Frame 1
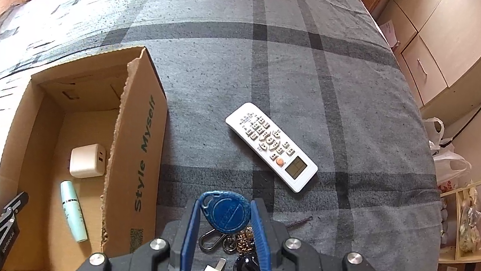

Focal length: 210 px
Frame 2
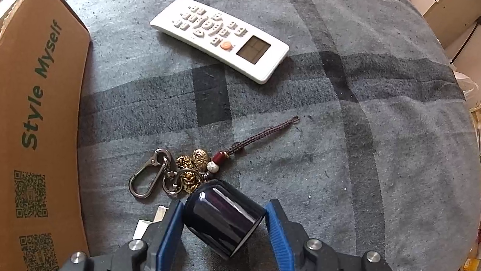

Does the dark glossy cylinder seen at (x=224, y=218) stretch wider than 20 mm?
yes
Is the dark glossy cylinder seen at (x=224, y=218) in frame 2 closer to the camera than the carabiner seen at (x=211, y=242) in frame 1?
yes
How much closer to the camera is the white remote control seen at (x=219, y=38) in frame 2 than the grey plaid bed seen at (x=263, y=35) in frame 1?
191 mm
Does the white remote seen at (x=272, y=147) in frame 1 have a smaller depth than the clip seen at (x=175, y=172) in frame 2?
no
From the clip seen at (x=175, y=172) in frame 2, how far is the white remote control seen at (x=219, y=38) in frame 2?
about 116 mm
